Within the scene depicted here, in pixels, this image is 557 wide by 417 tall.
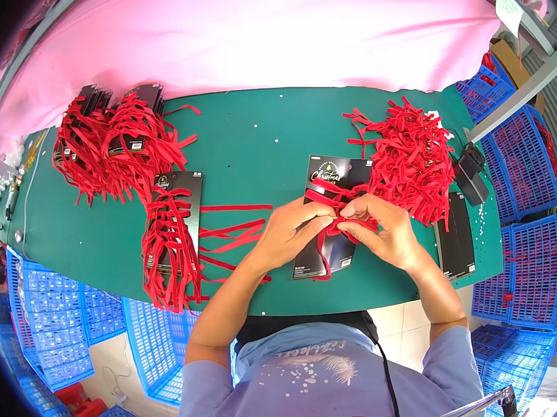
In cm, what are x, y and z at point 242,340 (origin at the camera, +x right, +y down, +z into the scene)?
(-9.7, 33.0, 46.0)

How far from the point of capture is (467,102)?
60.1 cm

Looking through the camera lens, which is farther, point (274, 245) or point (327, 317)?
point (327, 317)

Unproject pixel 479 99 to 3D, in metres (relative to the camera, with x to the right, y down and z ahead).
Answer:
(0.920, -0.516, 0.553)

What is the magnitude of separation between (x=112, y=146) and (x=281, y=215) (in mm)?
443

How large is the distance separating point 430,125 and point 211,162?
1.661 ft

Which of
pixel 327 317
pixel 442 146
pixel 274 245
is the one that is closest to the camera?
pixel 274 245

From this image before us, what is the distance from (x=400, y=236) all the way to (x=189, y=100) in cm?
55.8

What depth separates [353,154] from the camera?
1.440 ft

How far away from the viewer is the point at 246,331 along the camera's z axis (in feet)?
1.54

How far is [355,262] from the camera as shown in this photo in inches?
14.81

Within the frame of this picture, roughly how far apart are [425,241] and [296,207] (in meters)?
0.32

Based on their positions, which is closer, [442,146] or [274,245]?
[274,245]

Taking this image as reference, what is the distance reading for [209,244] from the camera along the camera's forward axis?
395 mm

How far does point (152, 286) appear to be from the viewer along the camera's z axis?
36.7cm

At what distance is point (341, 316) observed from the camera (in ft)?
1.53

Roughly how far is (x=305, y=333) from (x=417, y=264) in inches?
11.07

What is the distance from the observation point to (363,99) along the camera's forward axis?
46.8 centimetres

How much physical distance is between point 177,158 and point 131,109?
0.578 feet

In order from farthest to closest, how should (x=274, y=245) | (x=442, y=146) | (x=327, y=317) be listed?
(x=327, y=317) > (x=442, y=146) > (x=274, y=245)

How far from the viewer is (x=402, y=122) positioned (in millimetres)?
397

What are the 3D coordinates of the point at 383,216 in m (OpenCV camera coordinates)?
(0.123, 0.009, 0.231)
